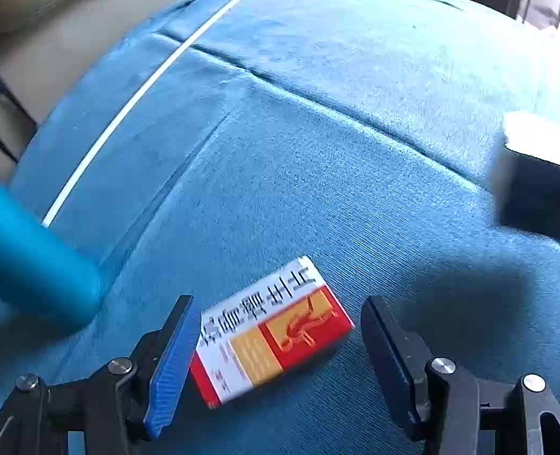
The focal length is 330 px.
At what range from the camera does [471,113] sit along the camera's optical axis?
0.267m

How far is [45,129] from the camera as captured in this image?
1.130ft

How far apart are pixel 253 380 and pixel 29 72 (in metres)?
0.511

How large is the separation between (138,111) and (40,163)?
0.139m

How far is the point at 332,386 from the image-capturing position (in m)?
0.172

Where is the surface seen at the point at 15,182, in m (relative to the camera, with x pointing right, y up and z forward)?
(-0.323, 0.052, 0.303)

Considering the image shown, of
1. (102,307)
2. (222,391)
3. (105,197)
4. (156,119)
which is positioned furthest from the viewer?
(156,119)

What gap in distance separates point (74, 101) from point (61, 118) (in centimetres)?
3.5

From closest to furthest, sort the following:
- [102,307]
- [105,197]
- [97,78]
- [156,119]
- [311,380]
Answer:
[311,380] < [102,307] < [105,197] < [156,119] < [97,78]

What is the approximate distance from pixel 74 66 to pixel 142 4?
0.483 feet

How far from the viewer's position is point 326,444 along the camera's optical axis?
155mm

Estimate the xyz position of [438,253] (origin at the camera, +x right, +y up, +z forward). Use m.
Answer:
(0.107, -0.018, 0.204)

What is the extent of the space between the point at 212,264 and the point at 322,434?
0.131 meters

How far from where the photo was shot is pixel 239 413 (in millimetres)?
170

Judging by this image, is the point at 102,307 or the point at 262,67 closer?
the point at 102,307

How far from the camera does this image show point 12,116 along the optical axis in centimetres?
36.3

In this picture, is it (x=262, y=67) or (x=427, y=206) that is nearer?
(x=427, y=206)

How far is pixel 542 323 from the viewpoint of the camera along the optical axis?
0.544 feet

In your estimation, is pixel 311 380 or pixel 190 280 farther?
pixel 190 280

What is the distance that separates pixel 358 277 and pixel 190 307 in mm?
126

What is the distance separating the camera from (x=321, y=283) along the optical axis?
162mm

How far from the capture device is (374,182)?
0.782ft

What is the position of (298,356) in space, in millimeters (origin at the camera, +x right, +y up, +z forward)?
(9, -62, 151)
